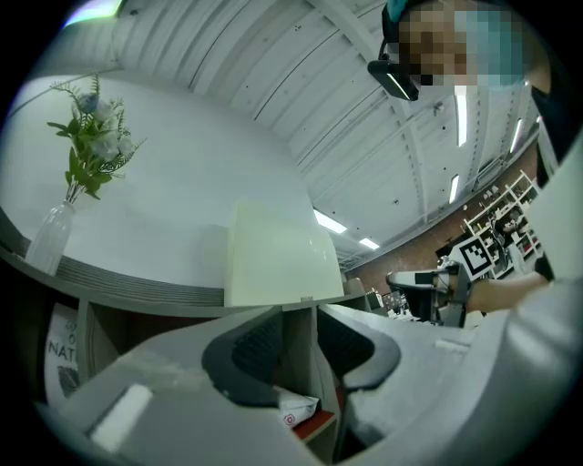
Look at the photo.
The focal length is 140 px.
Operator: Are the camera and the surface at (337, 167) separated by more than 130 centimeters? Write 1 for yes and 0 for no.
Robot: 1
